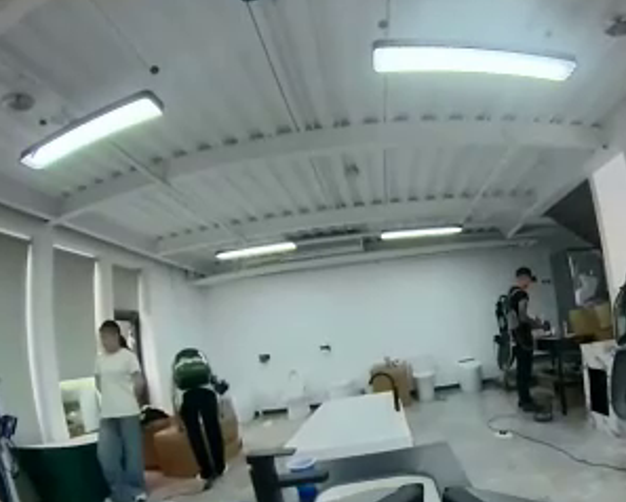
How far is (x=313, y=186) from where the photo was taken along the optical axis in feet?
12.35

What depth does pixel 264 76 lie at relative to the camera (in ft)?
7.27

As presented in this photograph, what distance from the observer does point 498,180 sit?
11.574 ft

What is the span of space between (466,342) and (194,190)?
13.426ft

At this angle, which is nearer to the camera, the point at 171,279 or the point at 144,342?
the point at 144,342

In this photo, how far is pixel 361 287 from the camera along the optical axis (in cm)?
479.5

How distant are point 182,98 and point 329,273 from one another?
10.463 ft

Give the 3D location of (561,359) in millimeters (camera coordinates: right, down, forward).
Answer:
(2452, 1023, 2399)

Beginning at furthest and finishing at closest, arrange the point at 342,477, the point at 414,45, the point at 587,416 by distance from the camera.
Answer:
the point at 587,416 → the point at 414,45 → the point at 342,477

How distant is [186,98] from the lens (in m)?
2.34

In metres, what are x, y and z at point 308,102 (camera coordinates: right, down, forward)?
(-0.074, -1.108, 2.472)

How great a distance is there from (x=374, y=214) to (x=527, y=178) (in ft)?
6.70

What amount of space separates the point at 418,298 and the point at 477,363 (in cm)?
138.5

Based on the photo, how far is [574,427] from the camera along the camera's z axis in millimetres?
1846

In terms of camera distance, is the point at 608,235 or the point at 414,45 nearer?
the point at 414,45

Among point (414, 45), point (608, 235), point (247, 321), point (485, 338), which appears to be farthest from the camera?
point (247, 321)

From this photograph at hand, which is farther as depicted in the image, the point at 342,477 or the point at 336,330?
the point at 336,330

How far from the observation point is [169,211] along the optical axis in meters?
4.05

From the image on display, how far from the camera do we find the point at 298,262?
16.207ft

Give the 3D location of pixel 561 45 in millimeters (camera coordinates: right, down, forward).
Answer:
(1455, -1495, 1601)

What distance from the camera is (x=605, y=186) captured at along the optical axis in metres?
2.51

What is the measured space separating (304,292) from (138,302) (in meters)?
2.42

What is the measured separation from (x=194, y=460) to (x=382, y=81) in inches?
142.93
